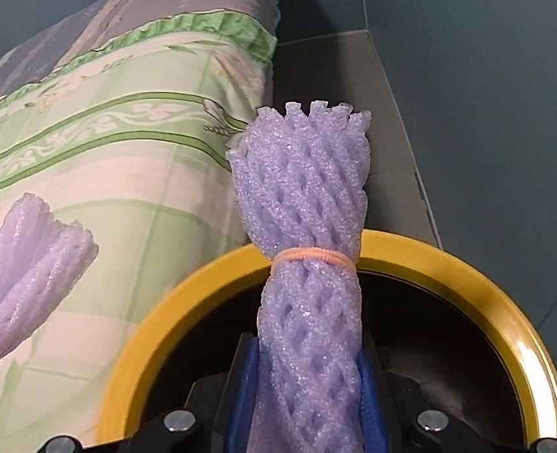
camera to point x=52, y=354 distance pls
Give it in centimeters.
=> 27.8 cm from the camera.
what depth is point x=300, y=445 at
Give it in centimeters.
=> I'd estimate 9.2 cm.
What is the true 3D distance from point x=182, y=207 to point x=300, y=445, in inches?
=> It comes to 12.4 in.
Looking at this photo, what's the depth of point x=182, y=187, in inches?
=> I'd say 15.6 in.
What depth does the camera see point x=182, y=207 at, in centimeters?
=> About 38.2 cm from the camera.
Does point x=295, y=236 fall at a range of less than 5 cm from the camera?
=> No.
